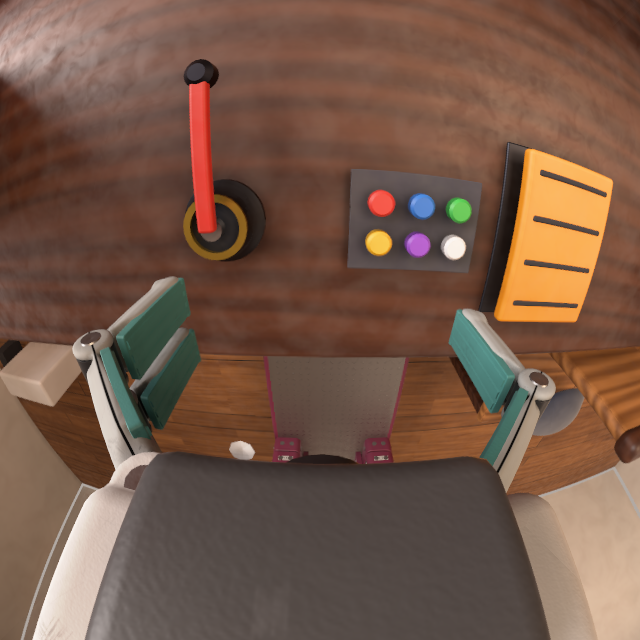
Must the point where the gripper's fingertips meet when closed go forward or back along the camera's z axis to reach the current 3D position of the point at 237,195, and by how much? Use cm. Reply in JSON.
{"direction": "forward", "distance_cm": 16.5}

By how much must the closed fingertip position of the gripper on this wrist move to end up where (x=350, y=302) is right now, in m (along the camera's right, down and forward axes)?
(0.037, -0.024, 0.251)

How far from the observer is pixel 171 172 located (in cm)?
29.9

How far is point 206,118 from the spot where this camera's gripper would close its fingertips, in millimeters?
227

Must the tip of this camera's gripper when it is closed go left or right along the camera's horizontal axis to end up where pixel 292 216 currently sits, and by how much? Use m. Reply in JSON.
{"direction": "left", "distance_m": 0.032}

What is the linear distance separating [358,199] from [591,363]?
705mm

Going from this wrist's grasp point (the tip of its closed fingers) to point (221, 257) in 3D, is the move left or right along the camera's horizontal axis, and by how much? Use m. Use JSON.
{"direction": "left", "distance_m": 0.107}

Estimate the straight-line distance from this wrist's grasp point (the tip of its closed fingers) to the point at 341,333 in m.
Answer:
0.276

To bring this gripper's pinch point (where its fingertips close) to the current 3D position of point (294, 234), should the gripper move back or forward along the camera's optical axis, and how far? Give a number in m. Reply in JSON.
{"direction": "forward", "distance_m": 0.207}

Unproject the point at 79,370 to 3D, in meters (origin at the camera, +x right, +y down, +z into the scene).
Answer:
(-1.438, 0.302, 1.410)

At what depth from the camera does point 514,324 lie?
39.7 cm

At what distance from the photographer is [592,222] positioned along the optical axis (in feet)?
0.884

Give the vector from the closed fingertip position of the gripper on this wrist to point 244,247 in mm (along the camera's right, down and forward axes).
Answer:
(-86, -83, 195)

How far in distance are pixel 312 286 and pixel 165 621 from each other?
368 millimetres

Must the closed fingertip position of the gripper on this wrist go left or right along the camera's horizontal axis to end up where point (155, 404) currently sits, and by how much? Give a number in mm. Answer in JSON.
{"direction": "left", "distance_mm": 62}

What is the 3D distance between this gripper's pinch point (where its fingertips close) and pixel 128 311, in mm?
80

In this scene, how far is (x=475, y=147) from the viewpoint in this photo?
0.916ft

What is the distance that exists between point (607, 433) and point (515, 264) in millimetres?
3243

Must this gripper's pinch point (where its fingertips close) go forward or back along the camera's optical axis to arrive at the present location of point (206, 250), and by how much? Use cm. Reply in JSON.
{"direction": "forward", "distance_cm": 17.8}

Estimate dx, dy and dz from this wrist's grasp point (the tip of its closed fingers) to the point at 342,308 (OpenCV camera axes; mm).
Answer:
(27, -16, 255)
